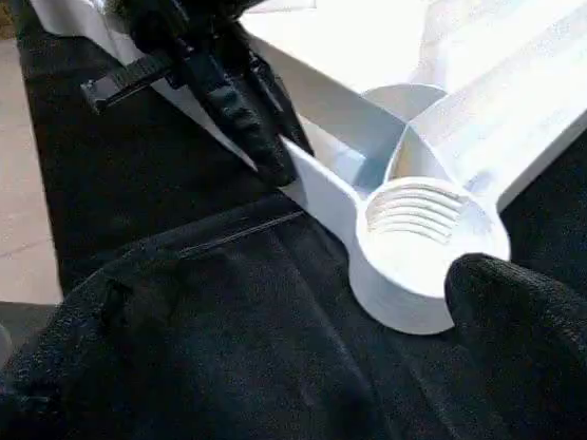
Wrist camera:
<question>Point (345, 165) vs point (530, 363): how much deeper into the scene is the first?</question>
<answer>~18.2 centimeters</answer>
<question>Point (135, 104) vs point (171, 228): how much deeper into the scene is the first?</question>
<answer>~7.0 centimeters</answer>
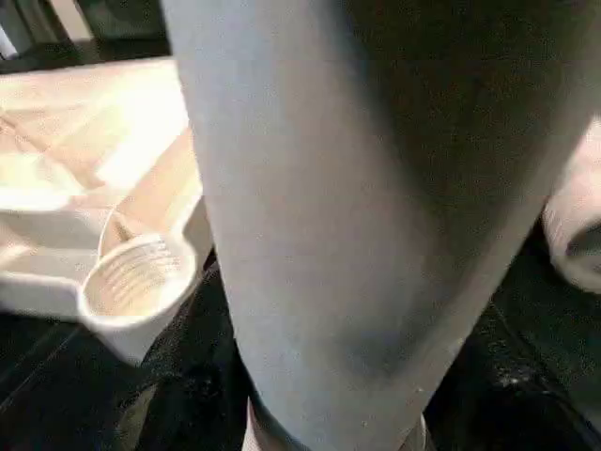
<question>Point (208, 364) vs point (453, 58): how much deeper into the scene is the first?</question>
<answer>~3.4 centimeters</answer>
